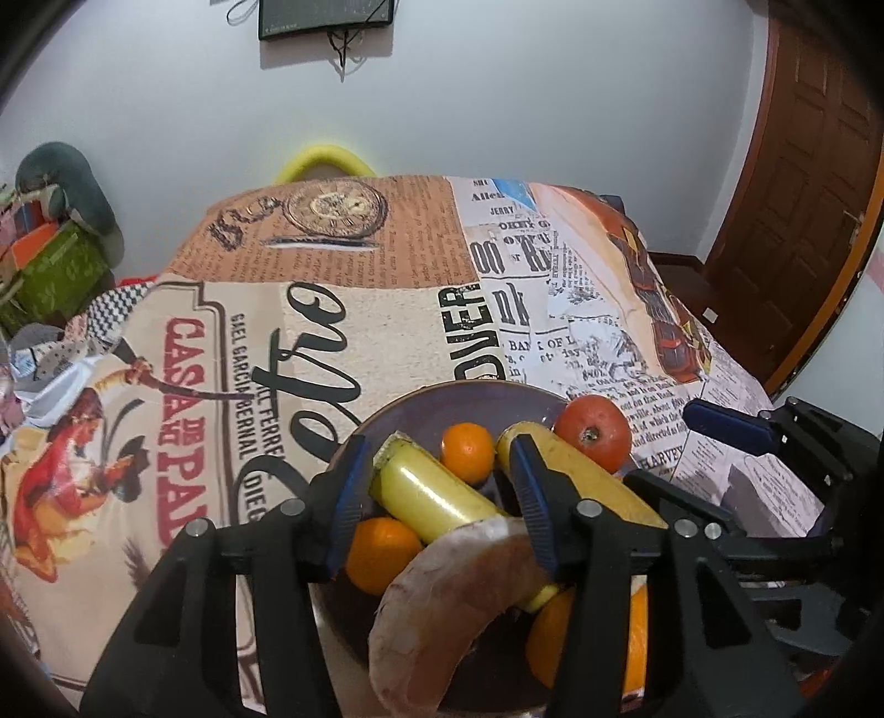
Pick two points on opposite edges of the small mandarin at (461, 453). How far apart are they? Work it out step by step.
Physical size ≈ 2.8 cm
Edges: (440, 451), (494, 456)
Size in the image = sqrt((494 - 440)^2 + (456 - 451)^2) = 54 px
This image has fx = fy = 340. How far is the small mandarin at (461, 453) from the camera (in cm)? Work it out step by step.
Depth = focal length * physical size / size in the image = 340 * 2.8 / 54 = 17.6 cm
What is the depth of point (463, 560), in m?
0.106
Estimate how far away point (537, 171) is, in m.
1.141
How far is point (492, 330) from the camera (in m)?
0.279
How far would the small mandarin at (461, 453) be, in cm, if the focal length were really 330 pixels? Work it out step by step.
Depth = focal length * physical size / size in the image = 330 * 2.8 / 54 = 17.1 cm
